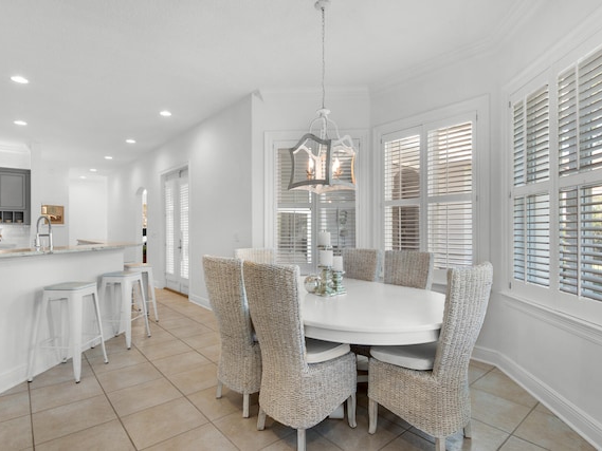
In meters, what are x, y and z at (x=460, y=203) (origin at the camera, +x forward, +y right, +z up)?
(3.25, 1.55, 0.22)

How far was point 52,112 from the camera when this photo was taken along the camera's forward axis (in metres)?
4.72

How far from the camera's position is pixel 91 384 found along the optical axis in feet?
8.74

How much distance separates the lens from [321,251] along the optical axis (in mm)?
2408

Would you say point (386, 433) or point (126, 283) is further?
point (126, 283)

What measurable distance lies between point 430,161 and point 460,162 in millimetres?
312

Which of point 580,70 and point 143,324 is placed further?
point 143,324

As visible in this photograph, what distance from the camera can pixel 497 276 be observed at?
117 inches

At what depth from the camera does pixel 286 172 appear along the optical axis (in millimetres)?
4141

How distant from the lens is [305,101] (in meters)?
4.08

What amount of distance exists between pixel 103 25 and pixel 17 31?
73 centimetres

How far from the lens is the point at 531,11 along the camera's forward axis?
8.10ft

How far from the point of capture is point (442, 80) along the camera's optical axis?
3.38 meters

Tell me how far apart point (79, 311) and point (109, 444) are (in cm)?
127

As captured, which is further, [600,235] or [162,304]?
[162,304]

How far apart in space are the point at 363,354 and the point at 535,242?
1.54 meters

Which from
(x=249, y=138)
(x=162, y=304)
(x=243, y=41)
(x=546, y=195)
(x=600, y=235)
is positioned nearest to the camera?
(x=600, y=235)

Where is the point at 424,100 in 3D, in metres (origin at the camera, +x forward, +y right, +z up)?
(3.52, 1.30, 1.30)

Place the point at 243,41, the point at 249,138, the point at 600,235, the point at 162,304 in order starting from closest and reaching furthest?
the point at 600,235, the point at 243,41, the point at 249,138, the point at 162,304

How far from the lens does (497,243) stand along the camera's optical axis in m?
2.95

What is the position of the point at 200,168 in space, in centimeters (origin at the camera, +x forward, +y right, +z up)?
(525, -154, 88)

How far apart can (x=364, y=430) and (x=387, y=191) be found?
2494 mm

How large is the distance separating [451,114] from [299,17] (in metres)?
1.69
